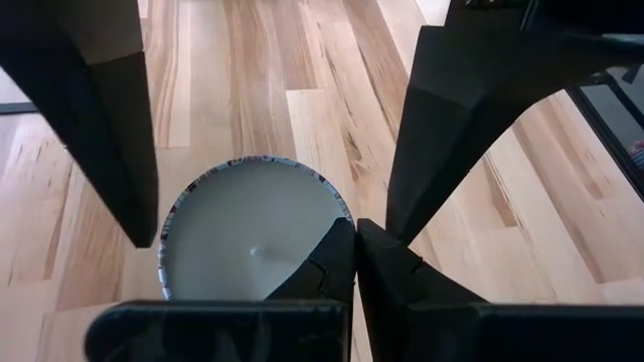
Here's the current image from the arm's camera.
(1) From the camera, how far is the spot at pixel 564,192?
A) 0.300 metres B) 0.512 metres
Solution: A) 0.300 metres
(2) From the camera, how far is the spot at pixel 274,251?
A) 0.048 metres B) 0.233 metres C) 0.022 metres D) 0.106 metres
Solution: D) 0.106 metres
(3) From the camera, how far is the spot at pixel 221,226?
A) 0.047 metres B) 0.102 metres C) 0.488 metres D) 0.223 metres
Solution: B) 0.102 metres
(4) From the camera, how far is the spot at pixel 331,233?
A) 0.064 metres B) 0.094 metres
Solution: B) 0.094 metres
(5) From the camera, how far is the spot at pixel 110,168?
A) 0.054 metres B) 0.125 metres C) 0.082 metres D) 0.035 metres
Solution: C) 0.082 metres
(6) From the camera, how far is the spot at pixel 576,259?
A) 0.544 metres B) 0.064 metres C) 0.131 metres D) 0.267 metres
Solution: D) 0.267 metres
